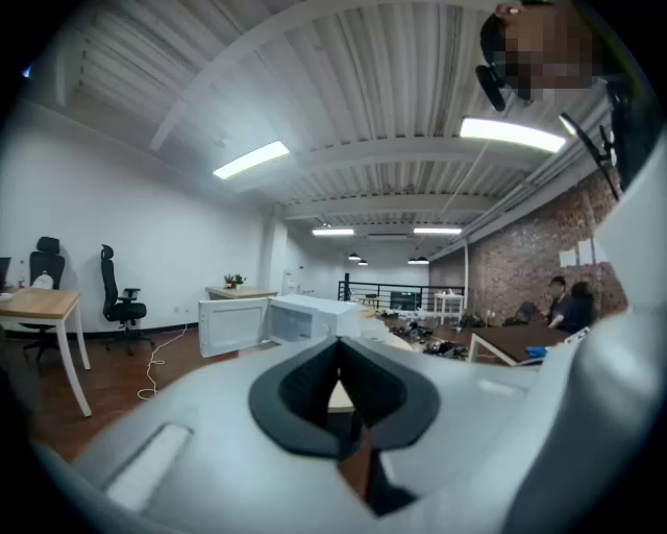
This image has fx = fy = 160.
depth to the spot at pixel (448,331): 9.3 ft.
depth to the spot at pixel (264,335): 2.5 ft.
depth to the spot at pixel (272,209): 12.8 ft.
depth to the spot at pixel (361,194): 10.7 ft.
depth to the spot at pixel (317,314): 2.2 ft.
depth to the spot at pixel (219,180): 8.0 ft.
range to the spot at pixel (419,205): 9.5 ft.
